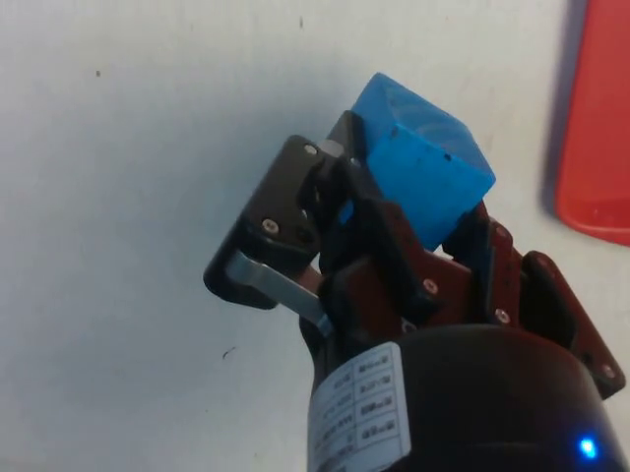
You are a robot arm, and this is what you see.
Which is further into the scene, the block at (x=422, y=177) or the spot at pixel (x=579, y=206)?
the spot at pixel (x=579, y=206)

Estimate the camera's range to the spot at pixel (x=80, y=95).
approximately 345 millimetres

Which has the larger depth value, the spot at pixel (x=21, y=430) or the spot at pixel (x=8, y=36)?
the spot at pixel (x=21, y=430)

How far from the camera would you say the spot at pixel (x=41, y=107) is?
approximately 348 millimetres

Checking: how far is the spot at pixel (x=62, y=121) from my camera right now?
approximately 353 millimetres

